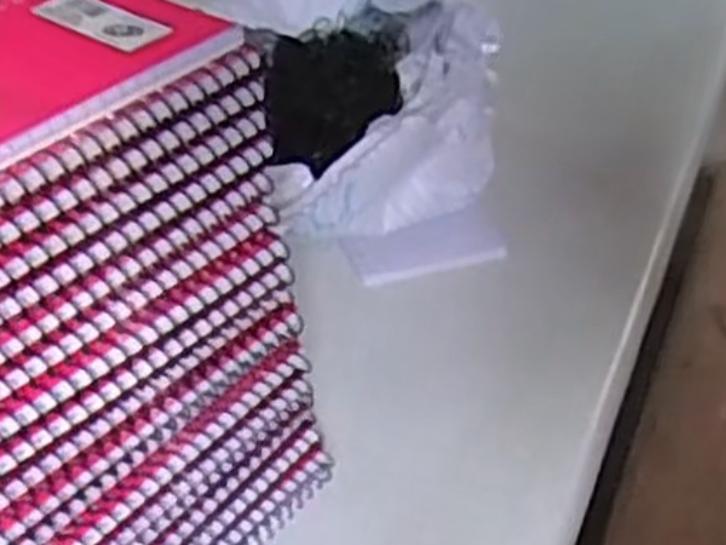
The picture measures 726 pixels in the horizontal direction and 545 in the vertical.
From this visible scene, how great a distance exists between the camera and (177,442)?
0.37 m

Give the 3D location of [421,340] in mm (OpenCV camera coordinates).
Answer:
(28, 33, 530)

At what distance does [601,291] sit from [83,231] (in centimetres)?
33.6

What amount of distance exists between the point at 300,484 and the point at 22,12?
0.21 metres

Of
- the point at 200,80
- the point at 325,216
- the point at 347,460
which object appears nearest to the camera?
the point at 200,80

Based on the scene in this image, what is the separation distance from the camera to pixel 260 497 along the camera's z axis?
42.5 cm

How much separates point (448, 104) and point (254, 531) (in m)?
0.24

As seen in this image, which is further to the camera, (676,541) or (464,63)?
(676,541)

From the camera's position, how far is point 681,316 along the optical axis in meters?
1.46

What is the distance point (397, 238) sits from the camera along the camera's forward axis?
0.56 m

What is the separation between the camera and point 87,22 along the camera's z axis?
1.106 ft

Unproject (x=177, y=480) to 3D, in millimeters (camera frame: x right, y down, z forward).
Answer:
(-64, 71, 376)

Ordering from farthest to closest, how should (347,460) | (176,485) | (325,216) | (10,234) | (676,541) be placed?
1. (676,541)
2. (325,216)
3. (347,460)
4. (176,485)
5. (10,234)

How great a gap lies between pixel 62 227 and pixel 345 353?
0.750 feet

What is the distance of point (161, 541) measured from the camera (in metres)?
0.39

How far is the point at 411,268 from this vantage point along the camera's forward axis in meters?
0.56

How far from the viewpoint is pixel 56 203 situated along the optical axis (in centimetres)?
29.6

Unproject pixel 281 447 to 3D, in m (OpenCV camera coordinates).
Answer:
(-0.032, 0.069, 0.431)

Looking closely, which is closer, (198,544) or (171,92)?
(171,92)

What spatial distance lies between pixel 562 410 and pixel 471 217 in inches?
4.62

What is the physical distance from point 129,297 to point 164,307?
1.4 cm

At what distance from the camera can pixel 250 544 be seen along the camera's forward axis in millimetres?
429

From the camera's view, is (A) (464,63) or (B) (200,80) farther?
(A) (464,63)
